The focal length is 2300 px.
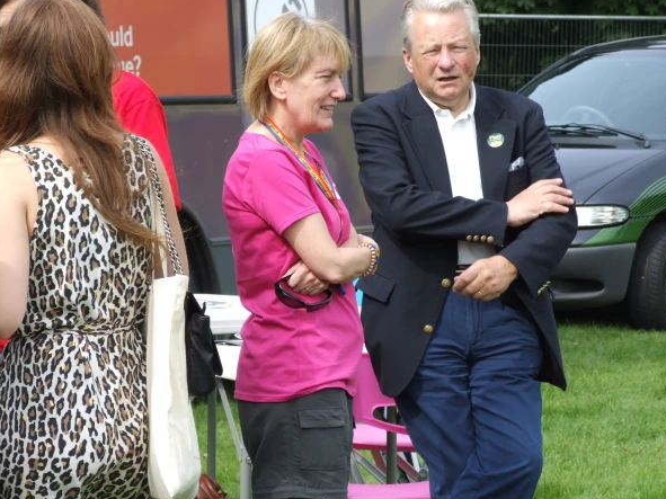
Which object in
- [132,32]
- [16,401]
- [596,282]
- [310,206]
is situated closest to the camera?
[16,401]

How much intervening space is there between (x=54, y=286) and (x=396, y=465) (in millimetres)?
3221

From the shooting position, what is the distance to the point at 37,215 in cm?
468

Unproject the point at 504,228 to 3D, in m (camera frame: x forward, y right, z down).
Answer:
(6.16, 0.46, -0.06)

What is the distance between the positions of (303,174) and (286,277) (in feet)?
0.87

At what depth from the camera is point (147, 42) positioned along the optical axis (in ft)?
39.4

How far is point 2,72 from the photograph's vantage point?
483 centimetres

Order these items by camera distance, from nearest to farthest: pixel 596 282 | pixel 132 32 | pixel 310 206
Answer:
1. pixel 310 206
2. pixel 132 32
3. pixel 596 282

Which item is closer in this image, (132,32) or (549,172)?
(549,172)

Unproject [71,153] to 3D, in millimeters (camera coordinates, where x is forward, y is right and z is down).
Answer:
(4774, -543, -199)

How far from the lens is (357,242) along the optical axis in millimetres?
5946

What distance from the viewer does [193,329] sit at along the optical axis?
5280 mm

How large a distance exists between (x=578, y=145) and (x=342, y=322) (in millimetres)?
10357

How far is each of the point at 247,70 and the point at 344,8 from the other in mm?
7685

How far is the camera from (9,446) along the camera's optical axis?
469 centimetres

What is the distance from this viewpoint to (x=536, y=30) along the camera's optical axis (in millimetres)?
27026

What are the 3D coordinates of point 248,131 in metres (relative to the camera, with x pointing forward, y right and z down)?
(5.97, -0.22, -0.31)

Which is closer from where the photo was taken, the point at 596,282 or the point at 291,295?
the point at 291,295

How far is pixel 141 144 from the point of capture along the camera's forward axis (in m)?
5.12

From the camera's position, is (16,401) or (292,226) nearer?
(16,401)

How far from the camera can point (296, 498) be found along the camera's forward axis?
18.7 feet

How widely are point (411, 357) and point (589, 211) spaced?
346 inches

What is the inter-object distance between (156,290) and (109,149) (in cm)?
32
